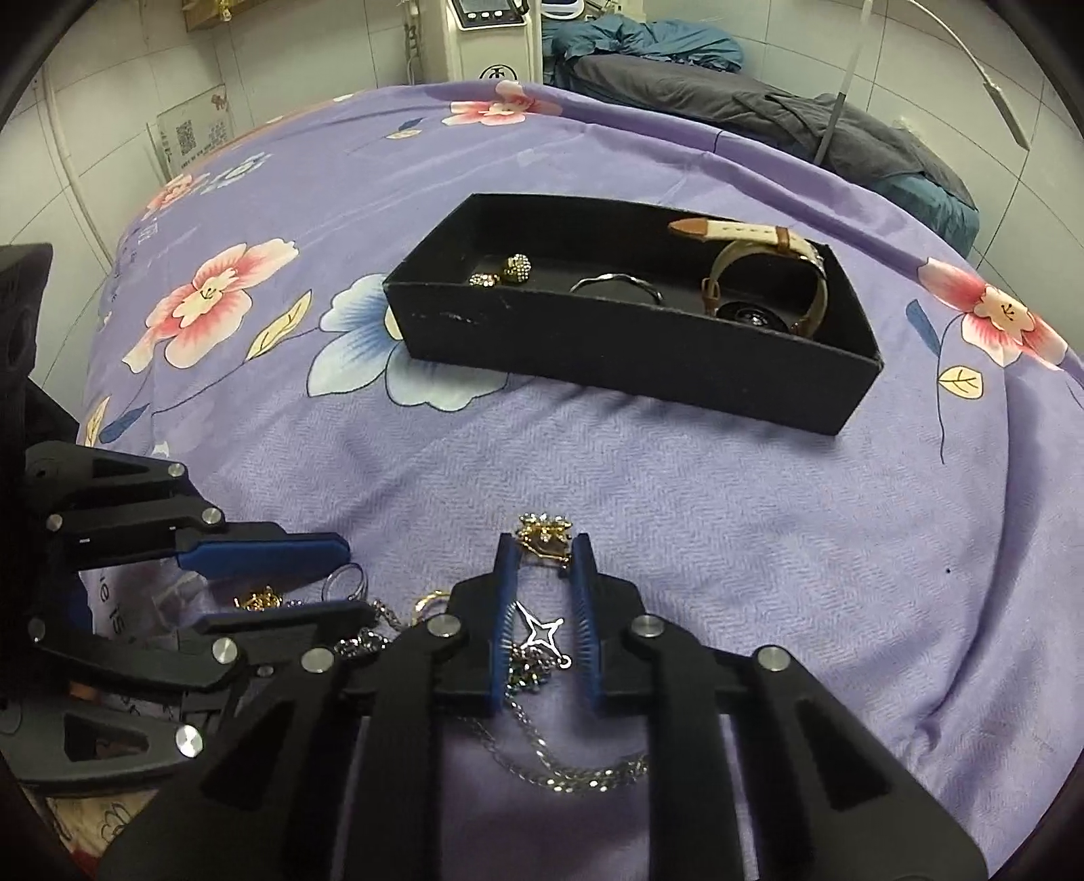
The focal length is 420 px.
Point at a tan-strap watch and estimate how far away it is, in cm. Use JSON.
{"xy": [773, 270], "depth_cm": 18.2}
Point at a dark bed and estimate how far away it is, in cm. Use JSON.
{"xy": [745, 109], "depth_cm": 56.6}
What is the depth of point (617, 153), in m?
0.330
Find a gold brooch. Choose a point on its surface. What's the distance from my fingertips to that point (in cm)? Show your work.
Where the fingertips would meet: pixel (544, 554), depth ≈ 12.9 cm
Gold brooch: pixel (545, 533), depth ≈ 12.7 cm
Ahead = object depth - fingertip depth = 12.7 - 12.9 = -0.2 cm
Right of the fingertips ≈ 0.0 cm
Down from the fingertips ≈ -0.8 cm
Straight-line distance = sqrt(ahead^2 + right^2 + down^2) = sqrt((-0.2)^2 + 0.0^2 + (-0.8)^2) = 0.8 cm
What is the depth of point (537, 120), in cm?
40.0
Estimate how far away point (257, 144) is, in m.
0.525
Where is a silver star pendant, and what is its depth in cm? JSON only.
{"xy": [538, 630], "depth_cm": 11.0}
